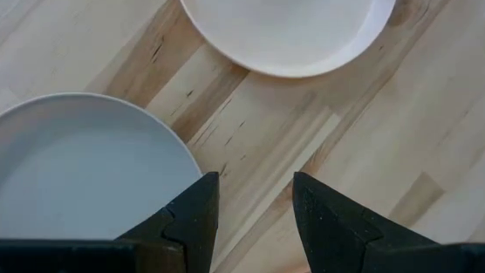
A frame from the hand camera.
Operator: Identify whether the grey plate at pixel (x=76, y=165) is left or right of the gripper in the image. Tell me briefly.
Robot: Easy: left.
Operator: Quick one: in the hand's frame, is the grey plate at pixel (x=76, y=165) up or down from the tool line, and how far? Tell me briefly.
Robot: It's 4.1 centimeters down in the gripper's frame.
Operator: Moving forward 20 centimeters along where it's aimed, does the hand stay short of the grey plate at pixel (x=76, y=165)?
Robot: No.
